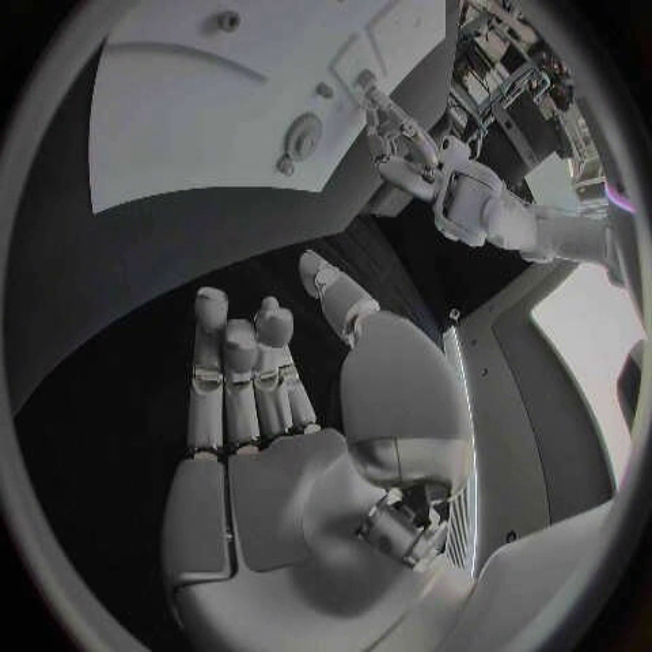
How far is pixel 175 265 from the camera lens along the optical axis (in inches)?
8.18

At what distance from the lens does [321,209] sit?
0.475 meters

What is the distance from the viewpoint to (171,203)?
0.139 metres

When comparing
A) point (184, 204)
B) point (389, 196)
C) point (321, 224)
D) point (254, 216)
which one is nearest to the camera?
point (184, 204)

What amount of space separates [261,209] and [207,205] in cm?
11.3

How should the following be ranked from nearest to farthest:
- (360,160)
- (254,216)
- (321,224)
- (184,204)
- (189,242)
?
(184,204), (189,242), (254,216), (360,160), (321,224)

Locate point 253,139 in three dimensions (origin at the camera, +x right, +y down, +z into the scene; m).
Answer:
(-0.075, -0.167, 0.157)

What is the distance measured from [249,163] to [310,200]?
22.4 centimetres

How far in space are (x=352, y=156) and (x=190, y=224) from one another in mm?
354

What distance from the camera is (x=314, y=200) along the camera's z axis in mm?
398

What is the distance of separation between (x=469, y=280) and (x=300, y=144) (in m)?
4.774

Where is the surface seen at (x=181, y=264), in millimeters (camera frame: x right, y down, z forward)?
(-203, -71, 215)

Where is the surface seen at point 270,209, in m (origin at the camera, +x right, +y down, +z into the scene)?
(-0.090, -0.168, 0.303)

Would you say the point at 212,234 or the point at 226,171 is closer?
the point at 226,171

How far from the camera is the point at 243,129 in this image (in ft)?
0.454

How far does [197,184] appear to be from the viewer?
0.147m

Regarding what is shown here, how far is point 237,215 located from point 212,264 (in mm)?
88

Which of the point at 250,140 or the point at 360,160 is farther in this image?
the point at 360,160

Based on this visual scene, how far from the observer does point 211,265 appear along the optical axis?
0.926 ft

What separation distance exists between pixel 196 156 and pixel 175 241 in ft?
0.317

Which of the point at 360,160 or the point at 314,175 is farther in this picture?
the point at 360,160

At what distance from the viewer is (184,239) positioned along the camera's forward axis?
190 millimetres

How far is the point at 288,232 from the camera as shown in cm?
43.8
